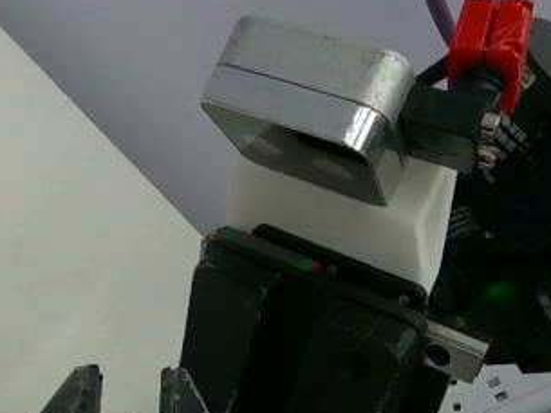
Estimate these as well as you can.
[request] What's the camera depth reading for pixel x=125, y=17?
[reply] approx. 753 millimeters
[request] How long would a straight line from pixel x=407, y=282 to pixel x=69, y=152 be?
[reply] approx. 556 millimeters
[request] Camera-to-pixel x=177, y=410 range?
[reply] approx. 108 millimeters
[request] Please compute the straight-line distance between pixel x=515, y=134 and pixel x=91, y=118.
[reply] approx. 650 millimeters
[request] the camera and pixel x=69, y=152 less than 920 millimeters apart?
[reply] yep
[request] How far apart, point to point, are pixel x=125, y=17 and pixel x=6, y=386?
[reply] approx. 443 millimeters
